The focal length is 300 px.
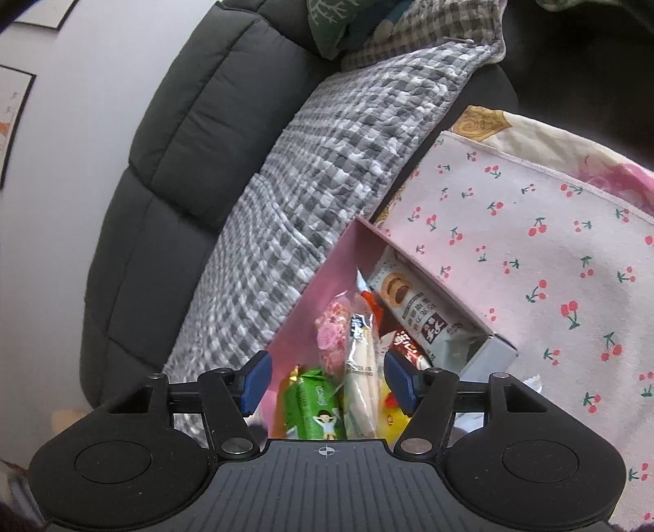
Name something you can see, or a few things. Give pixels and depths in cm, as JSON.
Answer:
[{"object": "cherry-print cloth", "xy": [531, 266], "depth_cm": 17.2}, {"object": "green packet", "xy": [315, 401], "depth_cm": 25.5}, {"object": "cream wafer packet", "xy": [362, 381], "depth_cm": 19.8}]

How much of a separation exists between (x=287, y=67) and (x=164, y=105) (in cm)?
37.1

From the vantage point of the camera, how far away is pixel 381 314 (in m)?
0.232

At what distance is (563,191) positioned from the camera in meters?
0.163

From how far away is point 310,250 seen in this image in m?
0.346

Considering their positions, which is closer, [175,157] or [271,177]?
[271,177]

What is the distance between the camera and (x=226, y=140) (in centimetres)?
66.8

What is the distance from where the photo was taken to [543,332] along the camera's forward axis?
151 millimetres

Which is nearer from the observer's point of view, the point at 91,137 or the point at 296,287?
the point at 296,287

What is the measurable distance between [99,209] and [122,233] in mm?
209

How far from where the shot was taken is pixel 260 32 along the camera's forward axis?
0.588 m

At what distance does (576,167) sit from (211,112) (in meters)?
0.771

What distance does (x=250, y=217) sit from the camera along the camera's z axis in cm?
60.1

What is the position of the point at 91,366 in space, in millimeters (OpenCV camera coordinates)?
(-1054, 373, 1024)

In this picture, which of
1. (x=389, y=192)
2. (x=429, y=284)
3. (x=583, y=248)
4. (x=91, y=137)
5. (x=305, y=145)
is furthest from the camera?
(x=91, y=137)

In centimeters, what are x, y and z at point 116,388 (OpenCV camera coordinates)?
(-89.2, 44.8, 100.7)

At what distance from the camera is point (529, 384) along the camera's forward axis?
14.6 cm

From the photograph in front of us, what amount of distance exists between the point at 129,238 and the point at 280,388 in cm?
79.5
